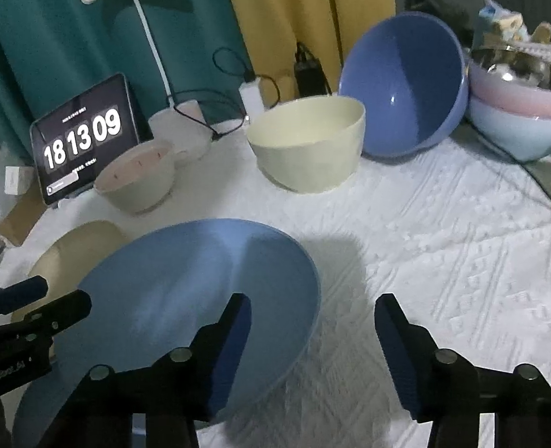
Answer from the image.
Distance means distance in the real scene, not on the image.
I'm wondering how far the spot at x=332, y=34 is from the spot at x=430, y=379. ~17.6 inches
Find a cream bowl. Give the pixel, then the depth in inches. x=310, y=145, 9.0 inches
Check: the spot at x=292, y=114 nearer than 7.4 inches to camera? no
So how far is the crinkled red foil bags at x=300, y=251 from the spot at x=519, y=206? not visible
